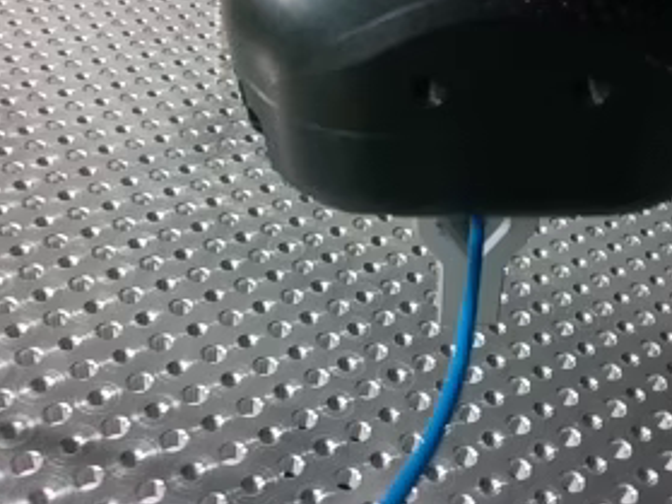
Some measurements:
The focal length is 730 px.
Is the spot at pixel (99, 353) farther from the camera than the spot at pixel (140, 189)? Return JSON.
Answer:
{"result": false}
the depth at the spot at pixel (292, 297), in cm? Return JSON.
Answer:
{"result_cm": 31.7}
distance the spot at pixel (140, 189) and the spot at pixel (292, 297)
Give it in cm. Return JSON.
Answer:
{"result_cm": 9.5}
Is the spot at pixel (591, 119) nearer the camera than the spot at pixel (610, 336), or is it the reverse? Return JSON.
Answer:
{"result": "spot at pixel (591, 119)"}
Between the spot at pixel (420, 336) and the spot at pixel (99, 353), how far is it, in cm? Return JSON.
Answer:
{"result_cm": 12.4}
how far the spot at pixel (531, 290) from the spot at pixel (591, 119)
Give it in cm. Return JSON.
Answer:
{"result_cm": 26.4}
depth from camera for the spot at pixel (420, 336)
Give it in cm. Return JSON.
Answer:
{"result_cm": 30.4}
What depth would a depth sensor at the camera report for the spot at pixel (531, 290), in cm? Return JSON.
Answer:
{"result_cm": 33.5}
